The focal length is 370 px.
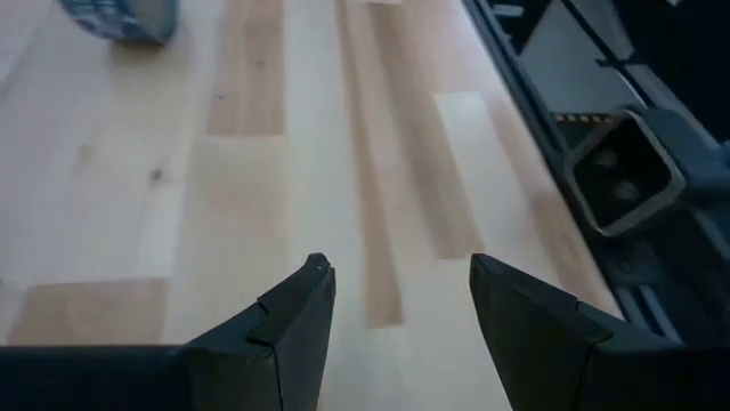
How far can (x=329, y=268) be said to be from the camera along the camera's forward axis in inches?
3.77

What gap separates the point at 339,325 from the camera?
0.137 meters

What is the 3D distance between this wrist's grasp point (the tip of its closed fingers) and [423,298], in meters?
0.044

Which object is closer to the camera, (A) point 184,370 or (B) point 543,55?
(A) point 184,370

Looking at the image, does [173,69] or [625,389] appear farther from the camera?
[173,69]

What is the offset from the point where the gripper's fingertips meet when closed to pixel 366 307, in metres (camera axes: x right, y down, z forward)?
(-0.011, 0.019, 0.033)

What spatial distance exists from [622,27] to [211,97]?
2714 millimetres

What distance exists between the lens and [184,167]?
0.166 meters

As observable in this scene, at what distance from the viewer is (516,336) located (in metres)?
0.080

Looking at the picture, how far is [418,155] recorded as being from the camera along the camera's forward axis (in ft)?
0.632

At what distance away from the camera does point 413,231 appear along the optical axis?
16.6 centimetres

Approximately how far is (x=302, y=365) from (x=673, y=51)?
2442mm

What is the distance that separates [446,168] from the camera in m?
0.190

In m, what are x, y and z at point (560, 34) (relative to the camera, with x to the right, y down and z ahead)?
(1.076, -0.975, 2.047)

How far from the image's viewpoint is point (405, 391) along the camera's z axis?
0.128 meters

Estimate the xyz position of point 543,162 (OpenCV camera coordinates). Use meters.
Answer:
(0.097, -0.026, 0.204)

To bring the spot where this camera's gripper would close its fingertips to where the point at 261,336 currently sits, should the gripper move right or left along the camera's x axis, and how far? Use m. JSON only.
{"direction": "left", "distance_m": 0.028}

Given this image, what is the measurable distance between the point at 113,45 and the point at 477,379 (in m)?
0.248

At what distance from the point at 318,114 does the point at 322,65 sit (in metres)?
0.043

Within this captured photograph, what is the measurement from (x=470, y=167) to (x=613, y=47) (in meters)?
2.443

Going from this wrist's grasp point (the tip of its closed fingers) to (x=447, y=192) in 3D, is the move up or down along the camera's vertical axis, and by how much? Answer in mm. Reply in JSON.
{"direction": "up", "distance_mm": 27}

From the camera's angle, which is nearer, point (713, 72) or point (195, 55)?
point (195, 55)

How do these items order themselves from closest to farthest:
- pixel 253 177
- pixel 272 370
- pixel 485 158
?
pixel 272 370 → pixel 253 177 → pixel 485 158

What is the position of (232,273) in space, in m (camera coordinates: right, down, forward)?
(-0.053, 0.025, 0.142)

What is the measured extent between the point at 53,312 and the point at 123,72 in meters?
0.130

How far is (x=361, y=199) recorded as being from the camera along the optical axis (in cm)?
17.1

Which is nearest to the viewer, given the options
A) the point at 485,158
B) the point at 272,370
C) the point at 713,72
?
the point at 272,370
